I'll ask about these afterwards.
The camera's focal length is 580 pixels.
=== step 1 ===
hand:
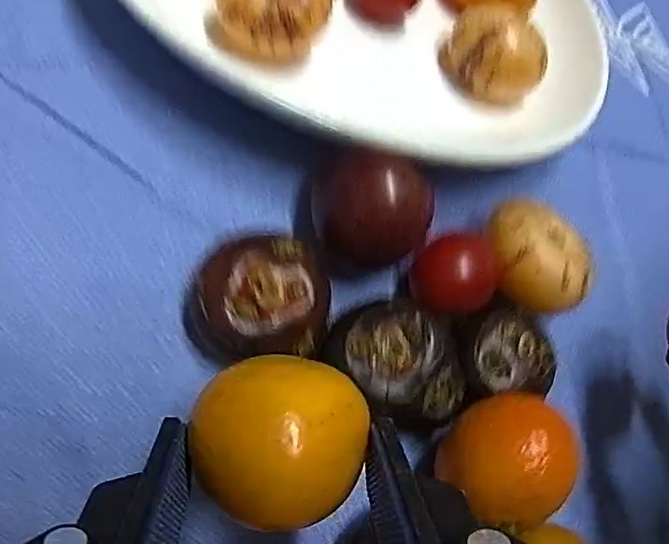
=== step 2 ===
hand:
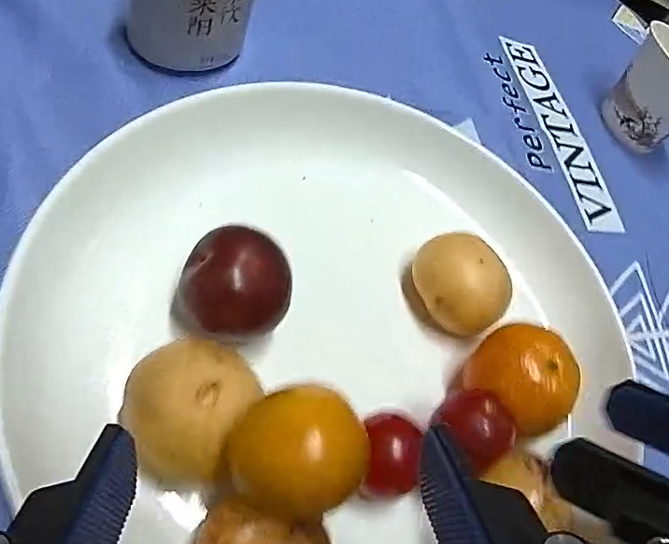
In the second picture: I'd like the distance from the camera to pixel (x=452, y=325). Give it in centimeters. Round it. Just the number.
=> 23
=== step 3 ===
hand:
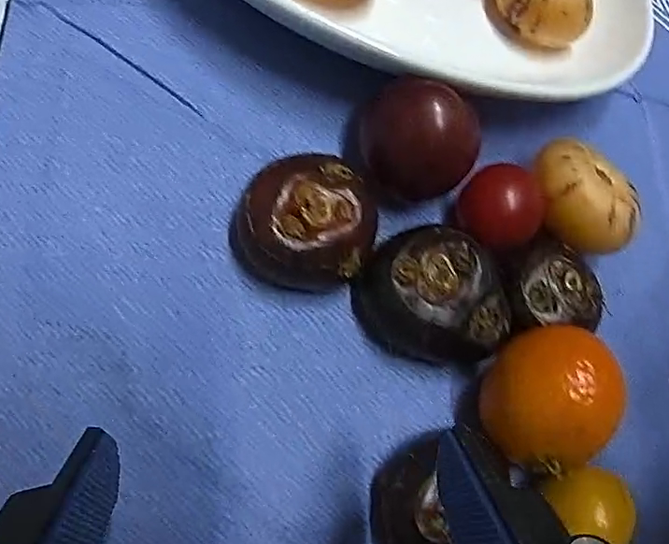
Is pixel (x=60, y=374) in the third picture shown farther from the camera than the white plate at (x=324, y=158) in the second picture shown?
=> No.
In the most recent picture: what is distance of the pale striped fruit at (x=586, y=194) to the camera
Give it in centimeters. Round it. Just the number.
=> 18
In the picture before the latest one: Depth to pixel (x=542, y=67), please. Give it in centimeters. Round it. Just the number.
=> 40
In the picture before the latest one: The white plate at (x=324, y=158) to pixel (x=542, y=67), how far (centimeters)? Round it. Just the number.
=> 24
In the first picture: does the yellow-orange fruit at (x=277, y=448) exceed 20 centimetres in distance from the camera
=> No.
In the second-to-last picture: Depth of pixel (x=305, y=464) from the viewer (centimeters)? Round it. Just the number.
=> 14
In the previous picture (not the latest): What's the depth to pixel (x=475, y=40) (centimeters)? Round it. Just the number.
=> 38
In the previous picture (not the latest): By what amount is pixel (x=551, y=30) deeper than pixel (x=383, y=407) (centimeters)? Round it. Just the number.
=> 22
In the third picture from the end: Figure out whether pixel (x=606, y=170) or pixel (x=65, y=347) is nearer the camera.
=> pixel (x=65, y=347)
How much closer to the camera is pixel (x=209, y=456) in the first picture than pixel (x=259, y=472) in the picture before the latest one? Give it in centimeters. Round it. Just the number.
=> 3
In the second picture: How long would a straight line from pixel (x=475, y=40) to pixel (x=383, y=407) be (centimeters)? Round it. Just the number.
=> 29
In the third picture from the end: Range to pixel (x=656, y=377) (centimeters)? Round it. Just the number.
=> 24
